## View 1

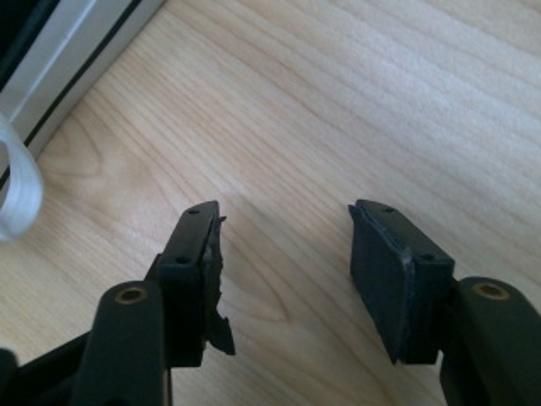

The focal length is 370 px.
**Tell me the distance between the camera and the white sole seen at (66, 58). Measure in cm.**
Around 9.8 cm.

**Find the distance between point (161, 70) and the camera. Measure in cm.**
I'd estimate 11.6 cm.

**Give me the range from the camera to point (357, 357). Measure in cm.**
Approximately 11.1 cm.

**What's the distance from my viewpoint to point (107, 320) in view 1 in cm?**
Estimated at 5.9 cm.

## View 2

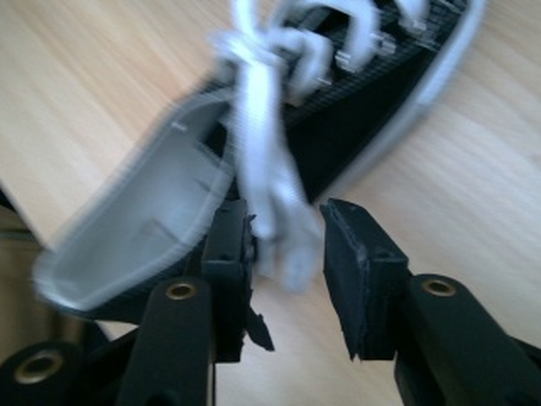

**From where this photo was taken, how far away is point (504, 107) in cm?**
Roughly 18.7 cm.

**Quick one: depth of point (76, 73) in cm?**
About 23.4 cm from the camera.

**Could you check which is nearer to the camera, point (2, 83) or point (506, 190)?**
Going with point (506, 190).

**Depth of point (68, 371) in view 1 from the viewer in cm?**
I'd say 6.2 cm.

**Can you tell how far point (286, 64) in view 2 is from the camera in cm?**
About 13.6 cm from the camera.

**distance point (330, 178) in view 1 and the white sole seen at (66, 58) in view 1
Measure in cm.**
They're about 8.2 cm apart.

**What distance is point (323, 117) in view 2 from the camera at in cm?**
15.4 cm, roughly.

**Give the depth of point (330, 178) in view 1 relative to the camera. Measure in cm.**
The camera is 11.2 cm from point (330, 178) in view 1.

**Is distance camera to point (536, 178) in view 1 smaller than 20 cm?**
Yes.

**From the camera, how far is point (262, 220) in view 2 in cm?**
13.4 cm from the camera.

